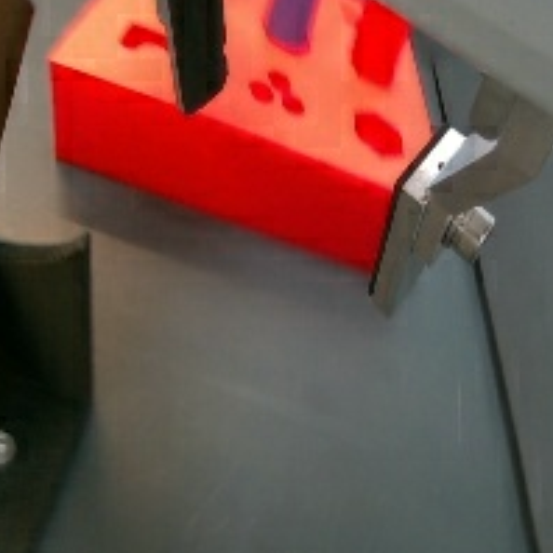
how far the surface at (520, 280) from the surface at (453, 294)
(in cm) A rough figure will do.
Around 4 centimetres, point to point.

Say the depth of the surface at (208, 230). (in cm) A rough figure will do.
It's about 26 centimetres away.

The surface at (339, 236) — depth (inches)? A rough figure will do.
10 inches, roughly.

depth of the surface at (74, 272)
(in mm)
I'd estimate 139 millimetres.

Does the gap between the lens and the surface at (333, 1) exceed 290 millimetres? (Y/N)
Y

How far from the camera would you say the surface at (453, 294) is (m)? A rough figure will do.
Roughly 0.29 metres.

